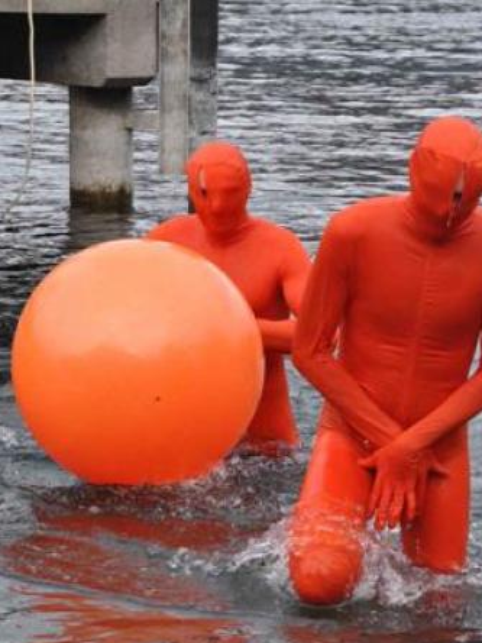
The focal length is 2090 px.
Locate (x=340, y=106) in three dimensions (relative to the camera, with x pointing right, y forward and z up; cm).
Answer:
(141, 2944, 303)

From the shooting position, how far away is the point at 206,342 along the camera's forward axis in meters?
9.30

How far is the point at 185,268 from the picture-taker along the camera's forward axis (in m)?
9.44

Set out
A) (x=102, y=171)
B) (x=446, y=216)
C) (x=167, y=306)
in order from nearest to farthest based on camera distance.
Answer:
1. (x=446, y=216)
2. (x=167, y=306)
3. (x=102, y=171)

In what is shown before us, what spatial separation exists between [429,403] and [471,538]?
61.5 inches

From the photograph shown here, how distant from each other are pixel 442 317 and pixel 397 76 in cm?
2639

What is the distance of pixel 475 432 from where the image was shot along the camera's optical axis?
11.8m

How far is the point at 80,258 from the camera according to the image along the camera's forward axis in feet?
31.2

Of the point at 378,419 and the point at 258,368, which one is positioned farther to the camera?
the point at 258,368

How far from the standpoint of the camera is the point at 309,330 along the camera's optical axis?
317 inches

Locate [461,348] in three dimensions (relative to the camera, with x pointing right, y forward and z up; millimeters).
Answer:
(872, 8256, -106)

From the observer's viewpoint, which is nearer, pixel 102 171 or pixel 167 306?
pixel 167 306

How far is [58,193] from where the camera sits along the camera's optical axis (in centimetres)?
2073

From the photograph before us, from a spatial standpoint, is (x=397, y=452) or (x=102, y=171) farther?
(x=102, y=171)

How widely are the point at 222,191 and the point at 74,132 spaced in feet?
27.3

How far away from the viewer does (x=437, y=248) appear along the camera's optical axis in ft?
26.3

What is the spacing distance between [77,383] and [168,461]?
596mm

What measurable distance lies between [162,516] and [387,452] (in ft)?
6.34

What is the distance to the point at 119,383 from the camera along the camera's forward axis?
361 inches

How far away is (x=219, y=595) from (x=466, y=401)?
1464mm

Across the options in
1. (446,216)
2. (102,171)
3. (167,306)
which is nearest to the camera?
(446,216)

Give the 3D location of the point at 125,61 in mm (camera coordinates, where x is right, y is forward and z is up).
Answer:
(-929, 16769, 2085)

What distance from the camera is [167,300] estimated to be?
928 centimetres
